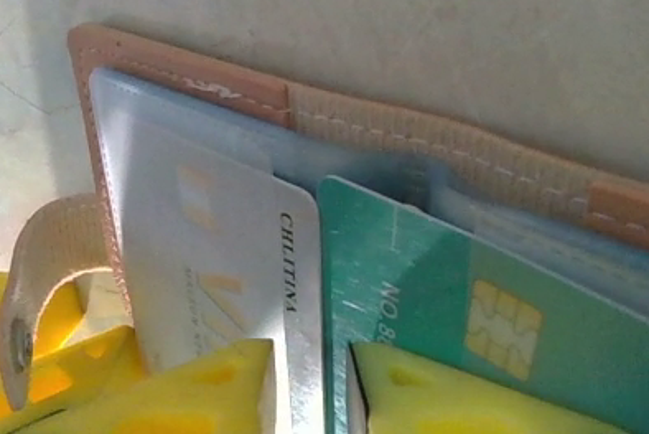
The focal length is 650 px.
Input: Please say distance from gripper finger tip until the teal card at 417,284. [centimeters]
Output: 2.3
